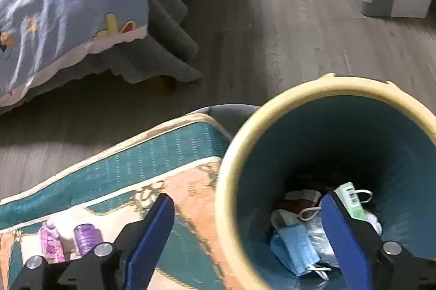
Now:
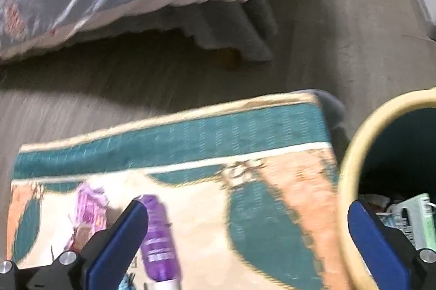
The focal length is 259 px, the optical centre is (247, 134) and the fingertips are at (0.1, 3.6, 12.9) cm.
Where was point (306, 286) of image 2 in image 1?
[212, 289]
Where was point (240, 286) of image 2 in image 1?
out of view
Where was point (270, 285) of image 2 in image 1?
[183, 289]
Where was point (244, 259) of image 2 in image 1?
[159, 268]
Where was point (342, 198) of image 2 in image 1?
[217, 208]
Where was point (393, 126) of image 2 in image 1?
[279, 124]
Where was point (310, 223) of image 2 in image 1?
[205, 232]
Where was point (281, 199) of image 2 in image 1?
[179, 214]
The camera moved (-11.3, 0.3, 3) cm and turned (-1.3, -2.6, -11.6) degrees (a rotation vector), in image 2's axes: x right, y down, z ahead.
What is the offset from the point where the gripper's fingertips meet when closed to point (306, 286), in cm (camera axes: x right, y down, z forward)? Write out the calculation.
Match in image 1: (212, 289)
Lens distortion: too large to triangulate
Estimated depth ≈ 20.6 cm
Right of the camera ≈ 5.5 cm
Down from the camera ≈ 14.2 cm
From the fingertips = (right, down, depth) - fingertips = (5.5, 14.2, 20.6) - (0.1, 3.6, 12.9) = (5.4, 10.6, 7.7) cm
Would closing now pinch that exact spot? no
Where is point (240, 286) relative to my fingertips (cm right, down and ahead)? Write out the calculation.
Match in image 1: out of view, so can't triangulate
Estimated depth ≈ 21.8 cm
Right of the camera ≈ -0.7 cm
Down from the camera ≈ 14.6 cm
From the fingertips = (right, down, depth) - fingertips = (-0.7, 14.6, 21.8) - (0.1, 3.6, 12.9) = (-0.8, 11.0, 8.9) cm
Would closing now pinch that exact spot? no
